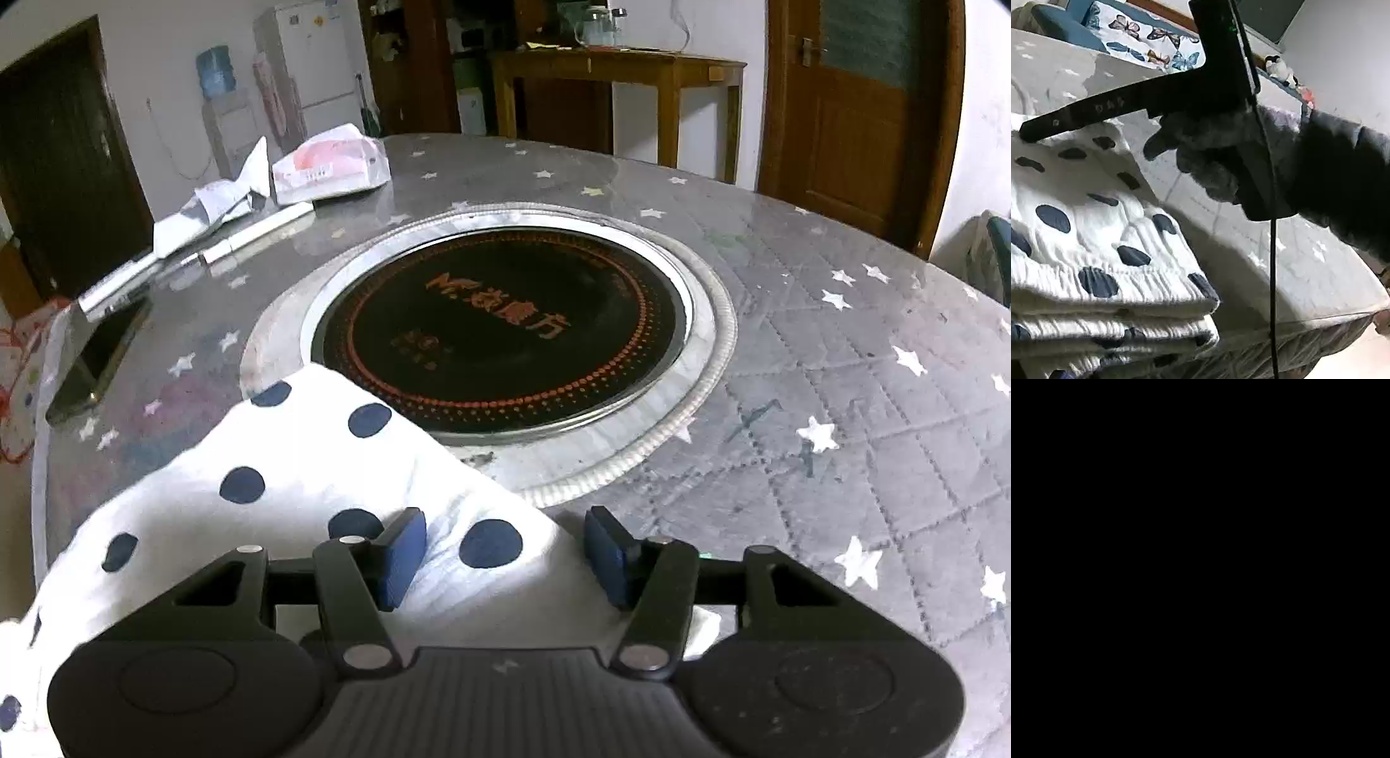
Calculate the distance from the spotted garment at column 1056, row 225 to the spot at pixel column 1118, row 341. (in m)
0.07 m.
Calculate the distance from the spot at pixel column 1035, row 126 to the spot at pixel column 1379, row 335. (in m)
2.45 m.
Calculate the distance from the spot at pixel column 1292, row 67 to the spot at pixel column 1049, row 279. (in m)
4.03 m.
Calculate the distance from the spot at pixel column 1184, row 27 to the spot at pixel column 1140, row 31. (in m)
0.85 m.
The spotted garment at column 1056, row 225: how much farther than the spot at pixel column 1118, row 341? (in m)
0.03 m.
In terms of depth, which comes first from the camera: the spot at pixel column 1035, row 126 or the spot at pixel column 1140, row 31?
The spot at pixel column 1035, row 126.
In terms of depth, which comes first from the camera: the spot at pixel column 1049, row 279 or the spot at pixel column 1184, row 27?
The spot at pixel column 1049, row 279.
